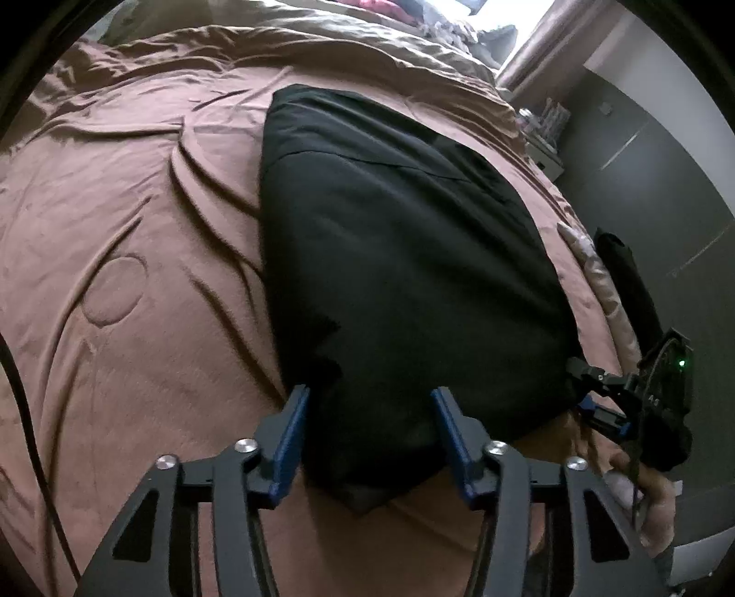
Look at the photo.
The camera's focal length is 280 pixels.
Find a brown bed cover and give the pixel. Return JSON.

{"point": [137, 229]}

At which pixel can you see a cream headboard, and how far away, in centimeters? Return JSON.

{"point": null, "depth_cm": null}

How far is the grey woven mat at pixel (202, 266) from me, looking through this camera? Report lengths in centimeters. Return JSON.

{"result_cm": null}

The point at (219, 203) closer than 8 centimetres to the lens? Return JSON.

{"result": false}

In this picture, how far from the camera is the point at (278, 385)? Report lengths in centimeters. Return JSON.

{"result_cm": 14.5}

